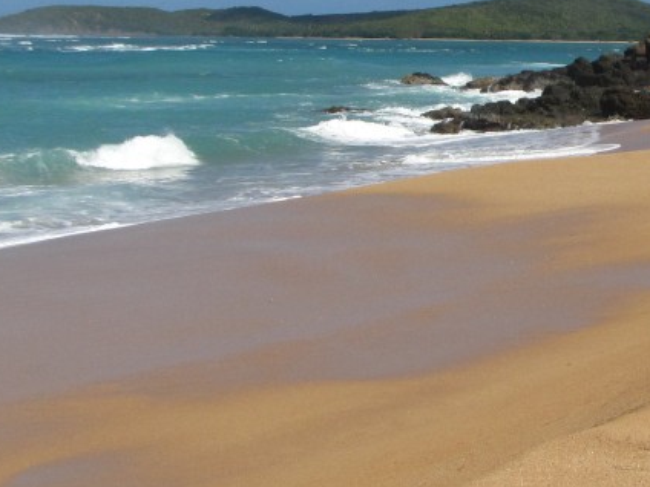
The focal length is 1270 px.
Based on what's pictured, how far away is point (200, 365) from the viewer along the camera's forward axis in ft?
26.7

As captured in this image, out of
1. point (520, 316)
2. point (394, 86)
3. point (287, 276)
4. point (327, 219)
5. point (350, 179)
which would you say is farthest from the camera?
point (394, 86)

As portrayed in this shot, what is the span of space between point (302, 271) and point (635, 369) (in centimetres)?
473

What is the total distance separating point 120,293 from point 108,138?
52.8 feet

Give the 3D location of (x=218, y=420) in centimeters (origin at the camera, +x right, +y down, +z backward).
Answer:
(-55, 93, -699)

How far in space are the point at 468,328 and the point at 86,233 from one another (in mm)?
6233

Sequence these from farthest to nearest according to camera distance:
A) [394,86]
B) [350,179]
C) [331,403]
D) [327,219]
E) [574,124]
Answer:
[394,86] → [574,124] → [350,179] → [327,219] → [331,403]

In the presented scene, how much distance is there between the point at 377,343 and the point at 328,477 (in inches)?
107

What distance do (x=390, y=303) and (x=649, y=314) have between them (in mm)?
2034

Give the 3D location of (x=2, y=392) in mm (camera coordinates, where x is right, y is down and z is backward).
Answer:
(-1869, 871, -7977)

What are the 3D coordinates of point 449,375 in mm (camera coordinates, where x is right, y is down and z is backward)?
(712, 754, -7270)

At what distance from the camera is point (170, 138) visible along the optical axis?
24.1m

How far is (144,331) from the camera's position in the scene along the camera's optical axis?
9172 mm

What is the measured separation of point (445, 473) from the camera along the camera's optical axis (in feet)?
16.4

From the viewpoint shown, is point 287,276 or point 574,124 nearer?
point 287,276

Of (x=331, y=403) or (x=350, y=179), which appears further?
(x=350, y=179)

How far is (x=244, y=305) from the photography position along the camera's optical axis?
9726mm

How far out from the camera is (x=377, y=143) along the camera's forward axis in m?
25.3

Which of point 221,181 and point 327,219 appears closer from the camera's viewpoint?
point 327,219

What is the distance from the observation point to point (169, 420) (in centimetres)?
710

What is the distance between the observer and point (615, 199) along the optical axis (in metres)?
12.6

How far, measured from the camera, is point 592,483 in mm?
4096

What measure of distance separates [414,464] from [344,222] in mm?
7777
